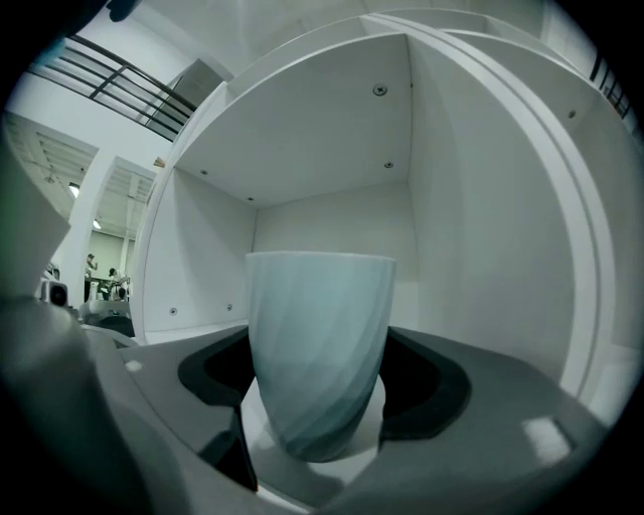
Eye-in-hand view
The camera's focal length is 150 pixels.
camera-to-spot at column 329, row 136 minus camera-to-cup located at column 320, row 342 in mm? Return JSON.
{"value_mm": 125}
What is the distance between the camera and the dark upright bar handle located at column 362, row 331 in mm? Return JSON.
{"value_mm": null}
